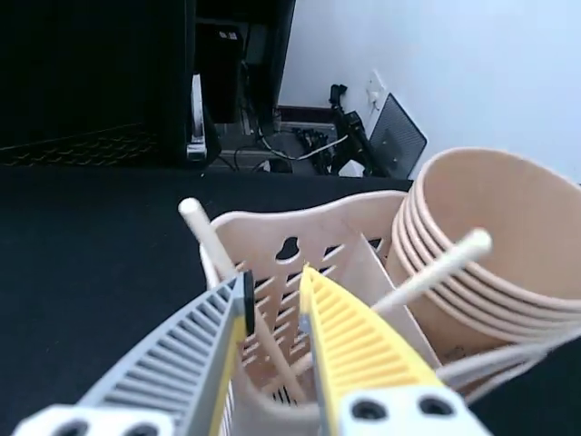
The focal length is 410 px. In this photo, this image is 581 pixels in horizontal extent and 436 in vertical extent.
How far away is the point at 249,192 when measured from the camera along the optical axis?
39.2 centimetres

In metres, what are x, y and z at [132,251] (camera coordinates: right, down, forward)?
(-0.118, 0.031, 0.329)

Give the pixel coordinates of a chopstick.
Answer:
[207,236]

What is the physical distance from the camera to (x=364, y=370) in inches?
3.35

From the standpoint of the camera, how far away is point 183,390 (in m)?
0.079

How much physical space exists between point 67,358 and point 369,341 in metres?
0.236

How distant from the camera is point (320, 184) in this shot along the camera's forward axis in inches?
16.42

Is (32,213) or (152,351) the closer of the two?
(152,351)

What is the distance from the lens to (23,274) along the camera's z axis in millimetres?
298

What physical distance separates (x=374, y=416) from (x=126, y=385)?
0.046m

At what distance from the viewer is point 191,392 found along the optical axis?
79 millimetres

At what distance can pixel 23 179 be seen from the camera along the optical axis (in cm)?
35.9

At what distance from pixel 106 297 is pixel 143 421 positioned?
25.1 centimetres

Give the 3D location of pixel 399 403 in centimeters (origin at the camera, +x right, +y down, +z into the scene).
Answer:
(2.1, 3.3, 7.2)

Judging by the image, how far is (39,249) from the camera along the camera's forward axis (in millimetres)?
316

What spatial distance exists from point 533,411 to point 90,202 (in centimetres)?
37.2

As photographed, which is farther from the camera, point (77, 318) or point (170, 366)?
point (77, 318)
